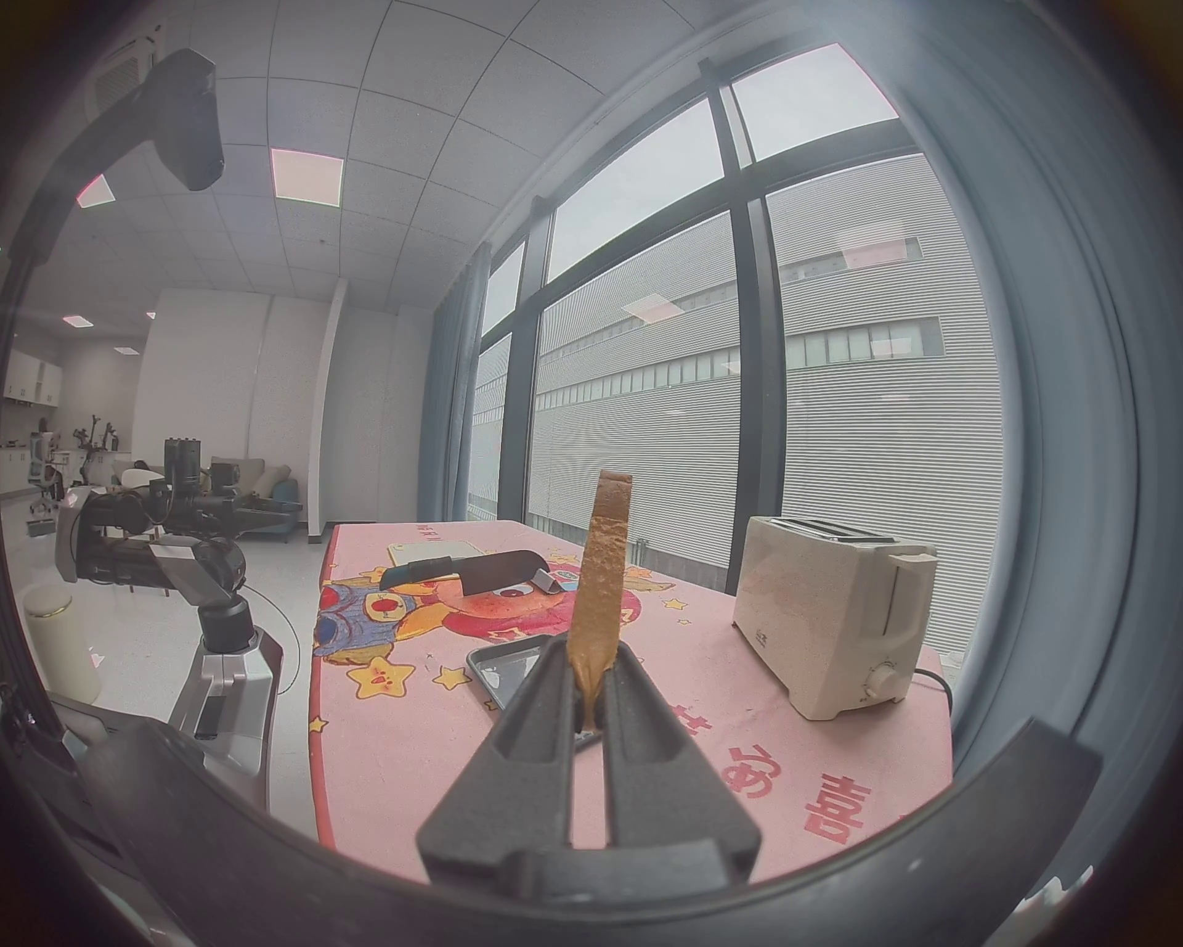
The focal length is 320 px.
Which is the closer of the two, the toaster or the bread? Answer in a sentence. Answer: In the depth comparison of the toaster and the bread, the closer one is the bread.
What's the grasp width for the bread, in cm? Answer in a sentence. Answer: The physical width of the bread comes out to 1.2 cm.
